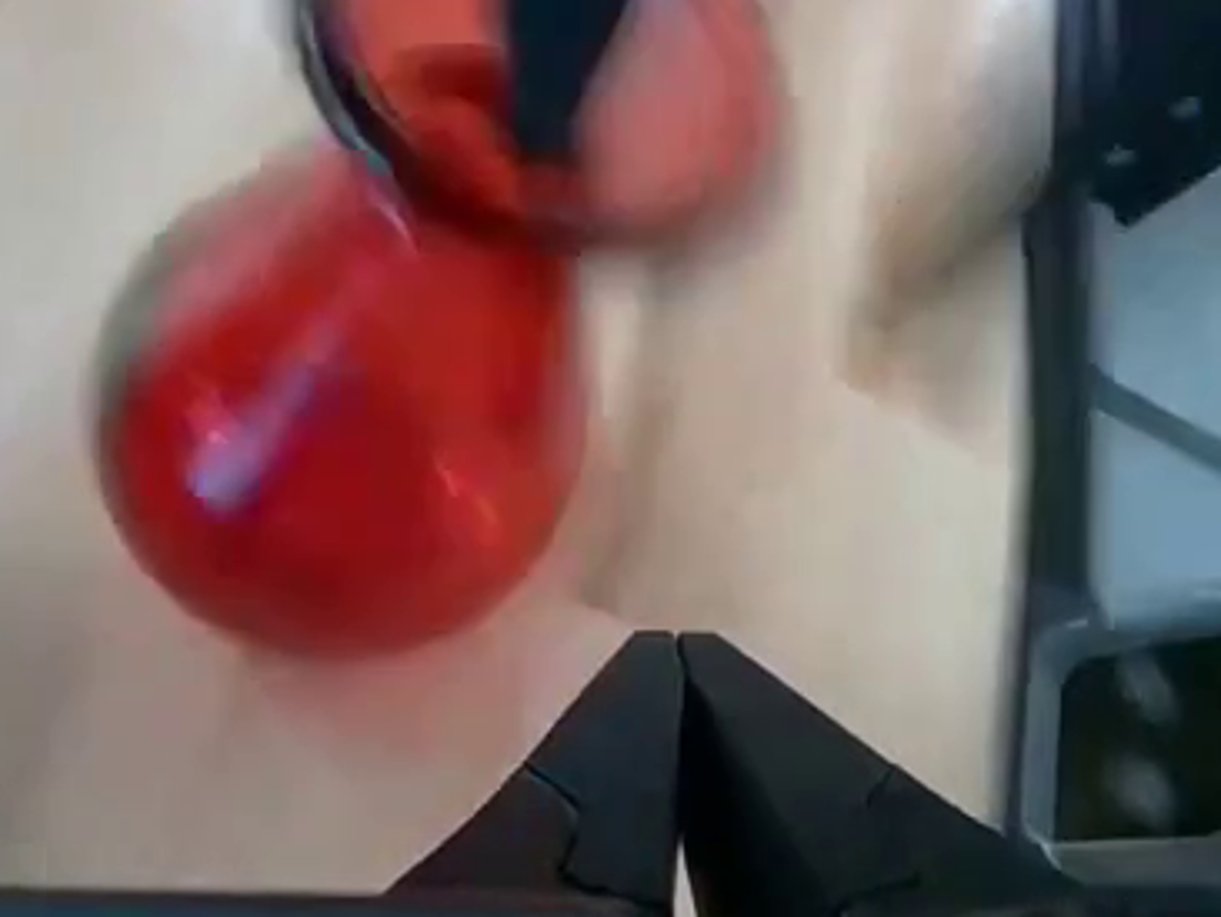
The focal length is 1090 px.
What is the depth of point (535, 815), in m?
0.07
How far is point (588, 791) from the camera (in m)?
0.07
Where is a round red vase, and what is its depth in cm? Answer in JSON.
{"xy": [338, 378], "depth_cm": 12.0}
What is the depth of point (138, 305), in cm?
17.6
